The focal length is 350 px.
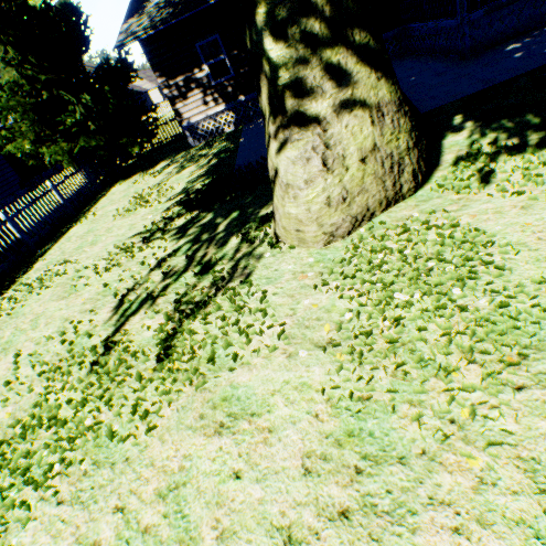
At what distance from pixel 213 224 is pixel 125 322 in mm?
2854

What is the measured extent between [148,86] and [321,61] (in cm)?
8212

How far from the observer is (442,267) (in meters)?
3.79

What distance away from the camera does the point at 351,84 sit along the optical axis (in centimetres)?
453

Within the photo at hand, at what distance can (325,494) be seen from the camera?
8.12ft

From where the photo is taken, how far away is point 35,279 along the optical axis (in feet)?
29.8

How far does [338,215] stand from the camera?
4.83 meters

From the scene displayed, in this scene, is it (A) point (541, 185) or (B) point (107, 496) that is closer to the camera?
(B) point (107, 496)

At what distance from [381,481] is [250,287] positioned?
3.00m

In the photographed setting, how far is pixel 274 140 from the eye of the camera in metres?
5.07

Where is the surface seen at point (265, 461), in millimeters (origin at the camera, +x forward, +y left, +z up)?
(2832, 63, -1501)

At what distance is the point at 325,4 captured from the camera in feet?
13.7

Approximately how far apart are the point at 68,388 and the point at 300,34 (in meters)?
5.30

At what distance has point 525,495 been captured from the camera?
2073 millimetres

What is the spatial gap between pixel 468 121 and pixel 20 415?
28.6 feet

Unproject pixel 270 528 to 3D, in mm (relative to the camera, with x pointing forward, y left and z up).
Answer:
(2435, 17, -1749)

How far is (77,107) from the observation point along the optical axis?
42.5 ft

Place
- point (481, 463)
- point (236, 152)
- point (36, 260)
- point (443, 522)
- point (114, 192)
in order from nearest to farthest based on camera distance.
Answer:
1. point (443, 522)
2. point (481, 463)
3. point (36, 260)
4. point (236, 152)
5. point (114, 192)

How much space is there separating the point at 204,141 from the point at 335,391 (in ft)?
50.8

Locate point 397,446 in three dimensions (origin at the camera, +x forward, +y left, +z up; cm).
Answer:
(255, -89, -124)

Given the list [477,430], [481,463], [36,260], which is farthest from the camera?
[36,260]

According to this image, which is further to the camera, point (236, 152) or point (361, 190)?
point (236, 152)

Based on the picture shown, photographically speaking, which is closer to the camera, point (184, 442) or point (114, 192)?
point (184, 442)
